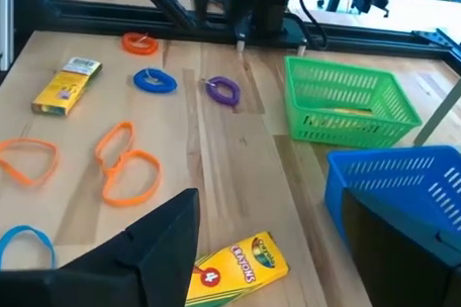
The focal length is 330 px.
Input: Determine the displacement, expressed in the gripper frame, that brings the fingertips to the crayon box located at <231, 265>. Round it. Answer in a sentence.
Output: The move that takes the tool tip to the crayon box located at <231, 265>, in its own frame, is 1 inch left, 5 inches down and 4 inches forward.
